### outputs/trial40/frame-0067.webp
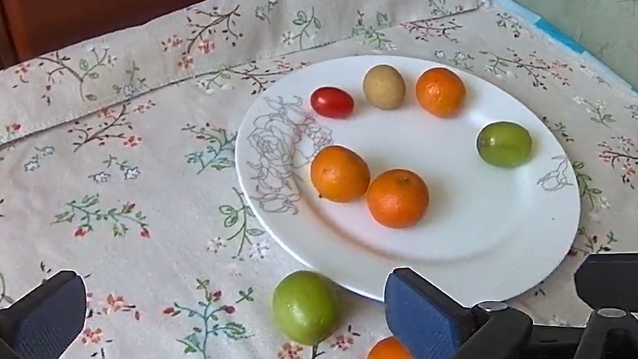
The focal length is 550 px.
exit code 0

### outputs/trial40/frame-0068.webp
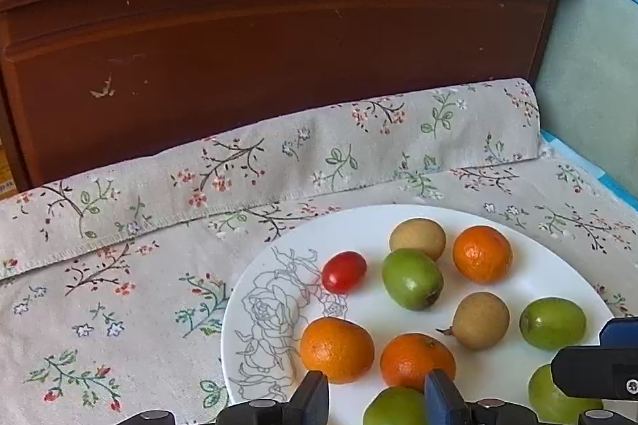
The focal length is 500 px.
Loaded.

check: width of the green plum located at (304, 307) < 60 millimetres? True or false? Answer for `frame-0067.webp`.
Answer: true
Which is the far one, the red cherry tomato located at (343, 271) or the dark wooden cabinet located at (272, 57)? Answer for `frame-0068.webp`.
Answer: The dark wooden cabinet is the more distant one.
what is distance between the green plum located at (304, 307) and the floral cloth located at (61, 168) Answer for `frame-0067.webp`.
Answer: They're about 174 millimetres apart.
